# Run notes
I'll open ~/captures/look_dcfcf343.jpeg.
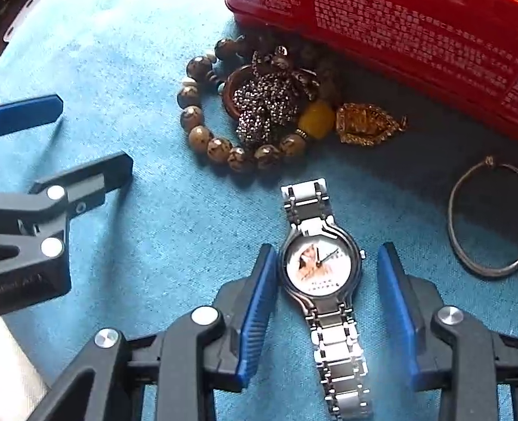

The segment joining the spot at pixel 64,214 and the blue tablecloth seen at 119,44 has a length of 126 millimeters.
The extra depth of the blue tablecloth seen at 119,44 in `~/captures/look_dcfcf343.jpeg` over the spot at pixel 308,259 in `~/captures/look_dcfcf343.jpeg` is 61 millimeters.
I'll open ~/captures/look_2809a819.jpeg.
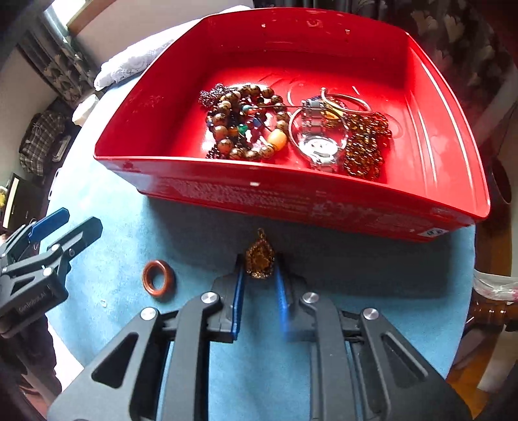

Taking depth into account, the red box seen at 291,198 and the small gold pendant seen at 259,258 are 49 millimeters apart.
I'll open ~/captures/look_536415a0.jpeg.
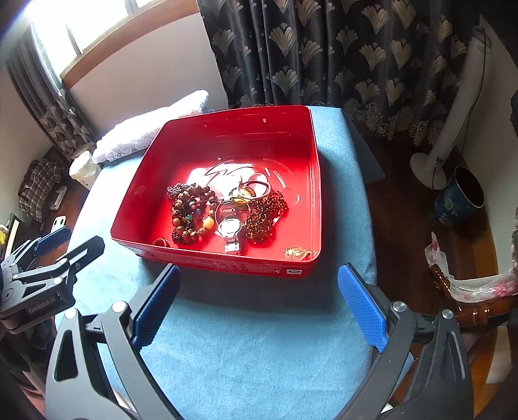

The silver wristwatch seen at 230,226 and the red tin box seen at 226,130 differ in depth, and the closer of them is the silver wristwatch.
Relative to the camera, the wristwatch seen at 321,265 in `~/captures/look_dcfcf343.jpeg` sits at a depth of 115 millimeters.
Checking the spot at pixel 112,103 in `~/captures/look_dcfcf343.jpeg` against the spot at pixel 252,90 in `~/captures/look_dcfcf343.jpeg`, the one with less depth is the spot at pixel 252,90 in `~/captures/look_dcfcf343.jpeg`.
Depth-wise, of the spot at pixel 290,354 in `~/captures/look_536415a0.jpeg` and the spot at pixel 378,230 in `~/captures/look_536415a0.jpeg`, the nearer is the spot at pixel 290,354 in `~/captures/look_536415a0.jpeg`.
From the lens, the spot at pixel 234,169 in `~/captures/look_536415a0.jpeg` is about 301 millimeters away.
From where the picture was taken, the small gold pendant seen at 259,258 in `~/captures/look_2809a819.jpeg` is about 124 millimeters away.
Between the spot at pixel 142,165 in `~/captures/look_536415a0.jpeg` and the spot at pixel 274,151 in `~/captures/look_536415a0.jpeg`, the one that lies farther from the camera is the spot at pixel 274,151 in `~/captures/look_536415a0.jpeg`.
